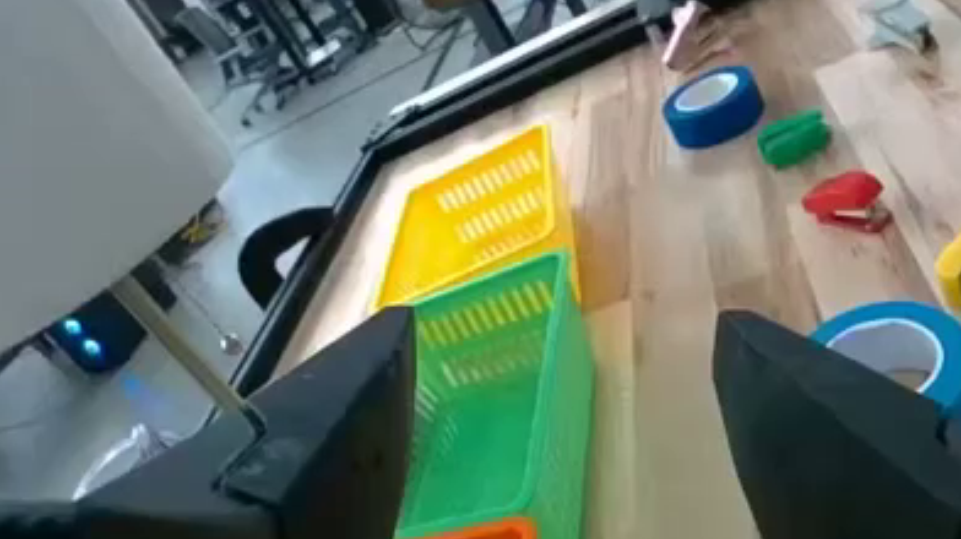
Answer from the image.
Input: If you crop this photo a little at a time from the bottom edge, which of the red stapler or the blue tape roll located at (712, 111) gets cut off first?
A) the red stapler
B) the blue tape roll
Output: A
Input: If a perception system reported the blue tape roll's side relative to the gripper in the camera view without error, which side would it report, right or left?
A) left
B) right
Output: B
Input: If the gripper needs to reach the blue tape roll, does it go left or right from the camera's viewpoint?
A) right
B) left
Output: A
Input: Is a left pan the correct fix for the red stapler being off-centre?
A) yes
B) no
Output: B
